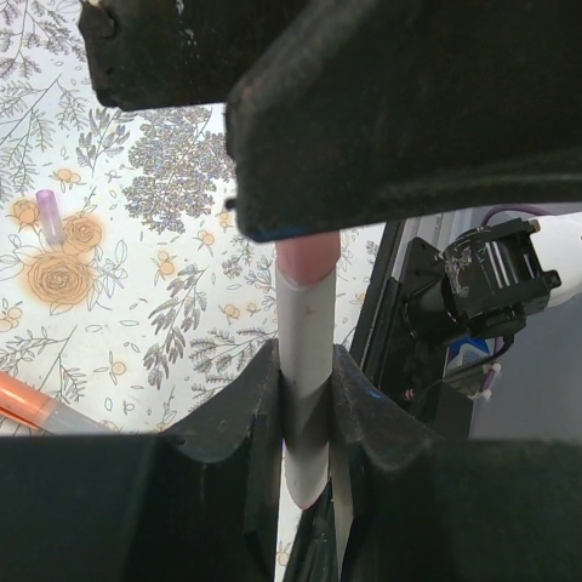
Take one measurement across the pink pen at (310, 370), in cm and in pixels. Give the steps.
Physical span ≈ 1.1 cm
Opposite edges: (281, 370), (331, 370)
Span in pixels = 331 − 281 = 50 px
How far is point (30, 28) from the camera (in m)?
0.405
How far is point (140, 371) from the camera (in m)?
0.338
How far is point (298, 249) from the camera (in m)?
0.085
